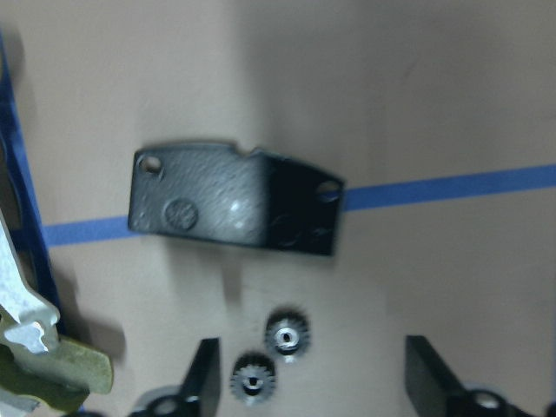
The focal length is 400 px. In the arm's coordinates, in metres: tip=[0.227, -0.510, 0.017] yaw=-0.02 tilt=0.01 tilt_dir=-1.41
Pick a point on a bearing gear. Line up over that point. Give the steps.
Bearing gear: at (286, 332)
Going straight down, the gripper lands at: (307, 325)
Gap right in the picture ≈ -0.010 m
Gap up in the picture ≈ -0.003 m
Picture right, in the arm's axes = (cos(yaw), sin(yaw)) = (cos(-0.02), sin(-0.02)) = (1.000, -0.020)
Picture up, in the arm's axes = (-sin(yaw), cos(yaw)) = (0.020, 1.000)
Move = gap right × picture right + gap up × picture up = -0.010 × (1.000, -0.020) + (-0.003) × (0.020, 1.000) = (-0.010, -0.003) m
Target = tip + move = (0.227, -0.510) + (-0.010, -0.003) = (0.217, -0.513) m
Distance to move = √((-0.010)² + (-0.003)²) = 0.010 m
Lined up before moving (within 0.02 m)? 0.010 < 0.02, so yes
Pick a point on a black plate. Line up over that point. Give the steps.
Black plate: at (235, 198)
Going straight down, the gripper lands at: (307, 325)
Gap right in the picture ≈ -0.029 m
Gap up in the picture ≈ 0.061 m
Picture right, in the arm's axes = (cos(yaw), sin(yaw)) = (cos(-0.02), sin(-0.02)) = (1.000, -0.020)
Picture up, in the arm's axes = (-sin(yaw), cos(yaw)) = (0.020, 1.000)
Move = gap right × picture right + gap up × picture up = -0.029 × (1.000, -0.020) + 0.061 × (0.020, 1.000) = (-0.028, 0.062) m
Target = tip + move = (0.227, -0.510) + (-0.028, 0.062) = (0.199, -0.448) m
Distance to move = √((-0.028)² + 0.062²) = 0.068 m
Lined up before moving (within 0.02 m)? 0.068 ≥ 0.02, so no
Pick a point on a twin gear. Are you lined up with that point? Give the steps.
Twin gear: at (253, 379)
Going straight down, the gripper lands at: (307, 325)
Gap right in the picture ≈ -0.025 m
Gap up in the picture ≈ -0.027 m
Picture right, in the arm's axes = (cos(yaw), sin(yaw)) = (cos(-0.02), sin(-0.02)) = (1.000, -0.020)
Picture up, in the arm's axes = (-sin(yaw), cos(yaw)) = (0.020, 1.000)
Move = gap right × picture right + gap up × picture up = -0.025 × (1.000, -0.020) + (-0.027) × (0.020, 1.000) = (-0.026, -0.026) m
Target = tip + move = (0.227, -0.510) + (-0.026, -0.026) = (0.201, -0.536) m
Distance to move = √((-0.026)² + (-0.026)²) = 0.037 m
Lined up (within 0.02 m)? 0.037 ≥ 0.02, so no
